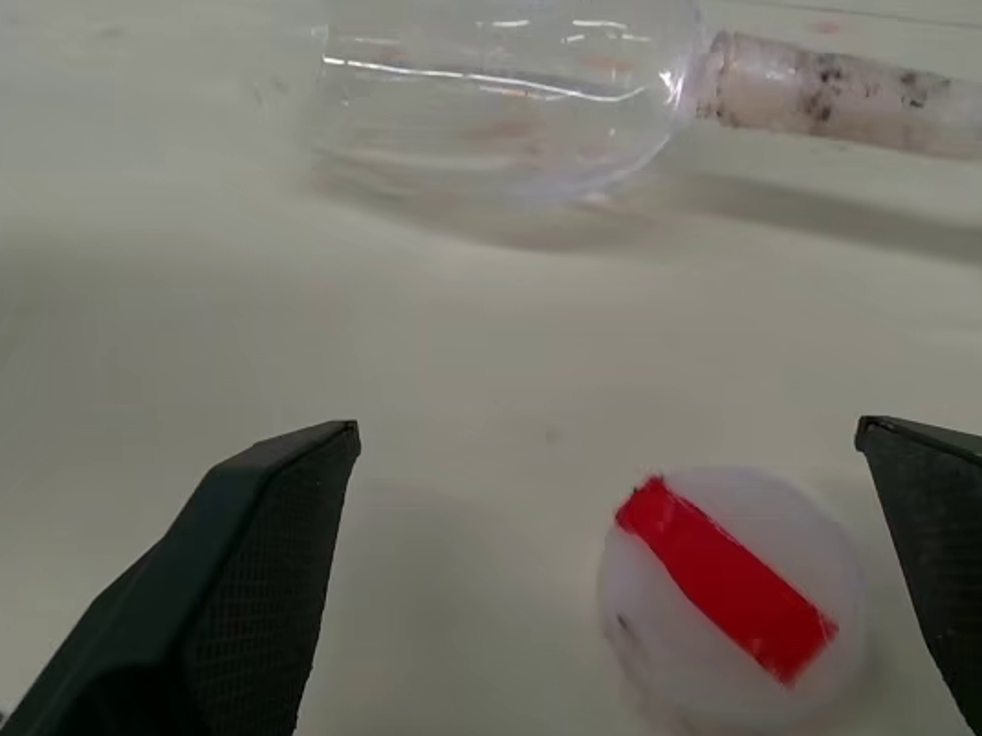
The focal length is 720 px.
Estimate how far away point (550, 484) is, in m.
0.118
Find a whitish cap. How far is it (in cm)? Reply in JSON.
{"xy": [730, 605], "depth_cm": 9.8}
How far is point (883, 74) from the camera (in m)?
0.157
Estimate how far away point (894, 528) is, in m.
0.090
